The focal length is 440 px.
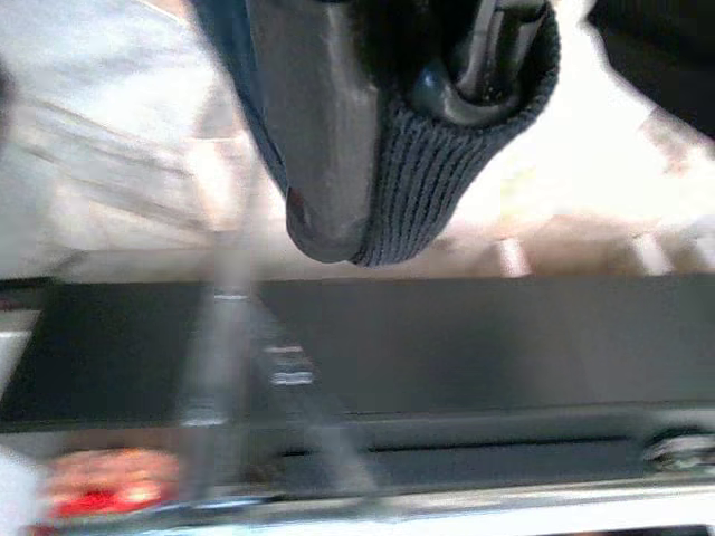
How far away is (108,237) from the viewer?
35.57 inches

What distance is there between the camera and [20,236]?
0.890m

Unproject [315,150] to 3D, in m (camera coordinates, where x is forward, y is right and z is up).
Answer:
(0.073, -0.007, 0.021)

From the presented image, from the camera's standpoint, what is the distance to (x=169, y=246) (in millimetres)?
921

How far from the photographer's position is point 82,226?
88.8 centimetres

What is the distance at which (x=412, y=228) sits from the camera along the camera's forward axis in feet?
0.241

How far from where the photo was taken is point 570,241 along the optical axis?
3.344ft

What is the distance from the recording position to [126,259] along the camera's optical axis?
0.934 meters

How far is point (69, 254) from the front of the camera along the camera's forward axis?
0.916 m

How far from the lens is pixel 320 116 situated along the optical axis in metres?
0.066

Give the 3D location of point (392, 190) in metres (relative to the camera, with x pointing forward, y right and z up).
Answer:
(0.073, 0.006, 0.014)

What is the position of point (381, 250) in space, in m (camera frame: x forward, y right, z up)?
(0.085, 0.004, 0.005)

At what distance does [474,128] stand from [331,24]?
0.025 m
